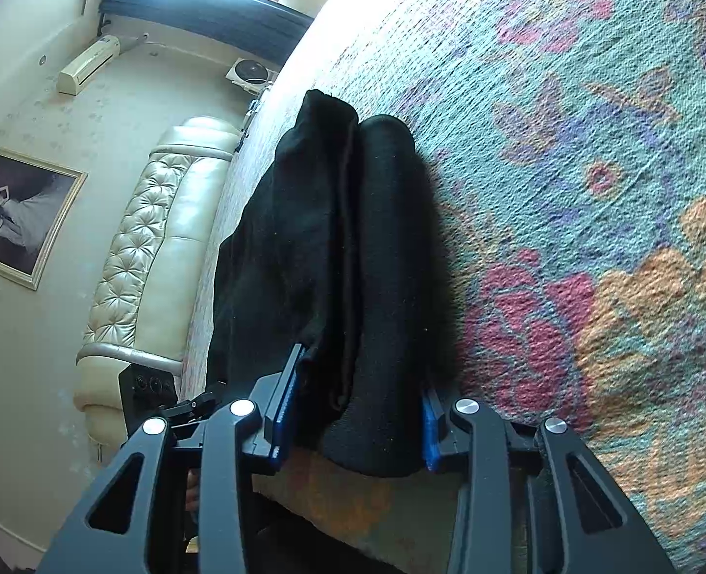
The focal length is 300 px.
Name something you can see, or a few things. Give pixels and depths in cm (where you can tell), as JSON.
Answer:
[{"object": "bedspread", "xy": [600, 202]}, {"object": "pants", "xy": [335, 251], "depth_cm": 13.9}, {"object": "cream tufted sofa", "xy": [155, 241], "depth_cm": 132.7}]

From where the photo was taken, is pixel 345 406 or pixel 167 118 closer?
pixel 345 406

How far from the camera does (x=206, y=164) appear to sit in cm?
158.1

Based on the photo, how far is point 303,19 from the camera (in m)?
1.982

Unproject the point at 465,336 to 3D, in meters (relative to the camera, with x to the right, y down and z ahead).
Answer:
(0.048, 0.022, 0.123)

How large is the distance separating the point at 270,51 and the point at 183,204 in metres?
2.083

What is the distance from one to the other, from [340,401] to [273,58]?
11.008ft

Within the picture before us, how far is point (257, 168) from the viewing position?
77.3 centimetres

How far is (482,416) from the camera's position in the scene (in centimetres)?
7.5

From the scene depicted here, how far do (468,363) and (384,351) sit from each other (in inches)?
1.61

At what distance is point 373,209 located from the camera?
0.431ft

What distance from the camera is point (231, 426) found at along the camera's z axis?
0.232 feet

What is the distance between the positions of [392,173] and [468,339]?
83mm

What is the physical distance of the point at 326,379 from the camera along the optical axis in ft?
0.391

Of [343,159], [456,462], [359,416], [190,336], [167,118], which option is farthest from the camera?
[167,118]

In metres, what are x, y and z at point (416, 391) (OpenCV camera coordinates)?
(0.022, 0.036, 0.099)

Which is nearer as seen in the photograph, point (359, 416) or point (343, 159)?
point (359, 416)

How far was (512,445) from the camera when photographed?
0.068 m
